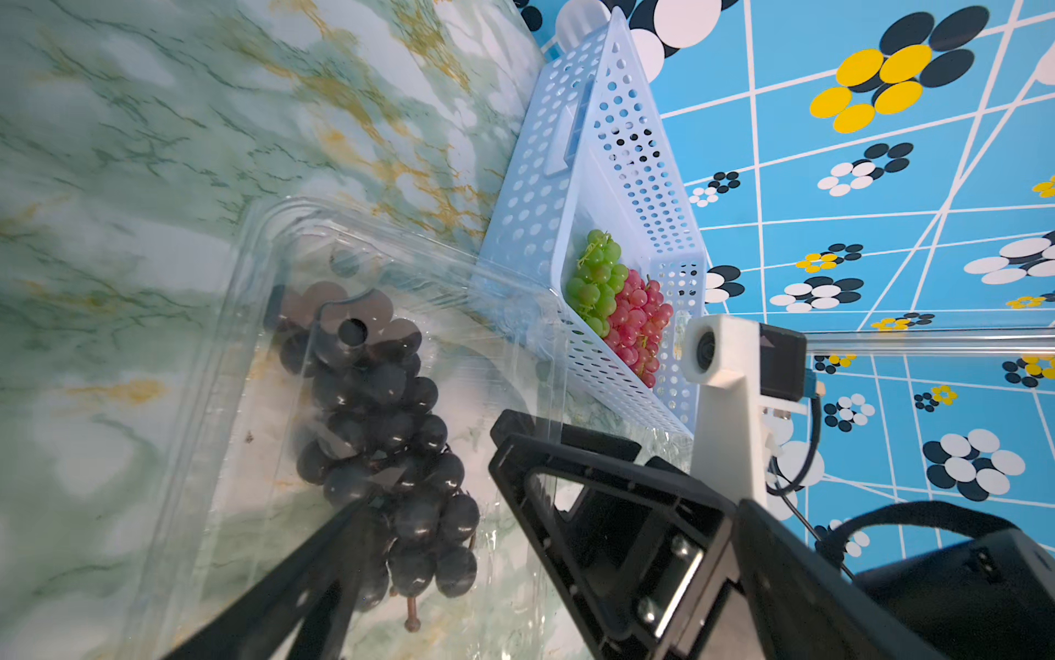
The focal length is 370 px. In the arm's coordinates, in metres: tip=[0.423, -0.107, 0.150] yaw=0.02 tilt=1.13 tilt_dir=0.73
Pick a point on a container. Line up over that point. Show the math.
Container: at (243, 510)
Where the gripper would land: (303, 461)
Error right in the picture ≈ -0.015 m
Error up in the picture ≈ -0.017 m
Picture right, in the arm's axes = (cos(yaw), sin(yaw)) = (cos(0.02), sin(0.02)) = (1.000, 0.020)
Picture up, in the arm's axes = (-sin(yaw), cos(yaw)) = (-0.020, 1.000)
Move = error right * picture right + error up * picture up = -0.015 * (1.000, 0.020) + (-0.017) * (-0.020, 1.000) = (-0.015, -0.017) m
Target = tip + move = (0.423, -0.107) + (-0.015, -0.017) = (0.408, -0.124) m
Distance to move = sqrt((-0.015)^2 + (-0.017)^2) = 0.023 m
Lined up before moving (within 0.02 m)? 0.023 >= 0.02, so no
